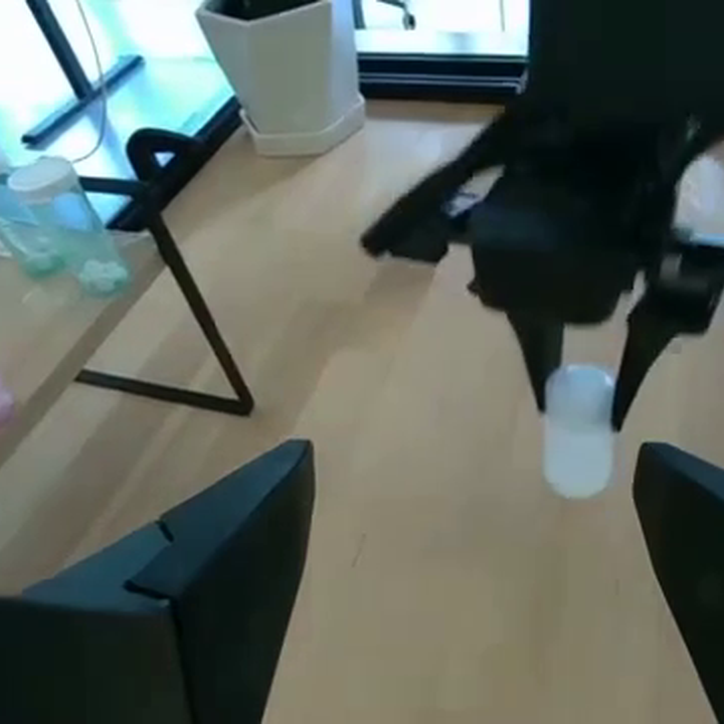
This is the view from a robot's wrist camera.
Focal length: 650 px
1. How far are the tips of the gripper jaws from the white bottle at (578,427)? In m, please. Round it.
0.21 m
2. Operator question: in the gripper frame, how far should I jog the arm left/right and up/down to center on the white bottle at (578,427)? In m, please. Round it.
0.07 m right, 0.08 m down
